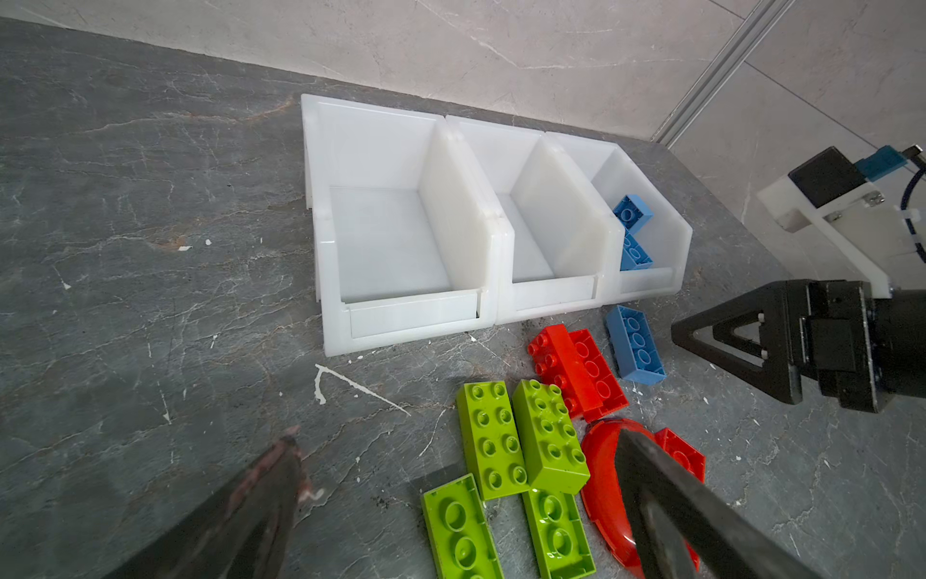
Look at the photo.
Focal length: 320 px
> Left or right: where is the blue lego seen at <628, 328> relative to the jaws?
Right.
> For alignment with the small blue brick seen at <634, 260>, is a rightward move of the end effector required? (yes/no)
Yes.
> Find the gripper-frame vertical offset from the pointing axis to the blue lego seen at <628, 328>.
Down: 9.1 cm.
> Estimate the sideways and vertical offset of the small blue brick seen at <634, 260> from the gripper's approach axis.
Right: 18.3 cm; down: 5.0 cm.
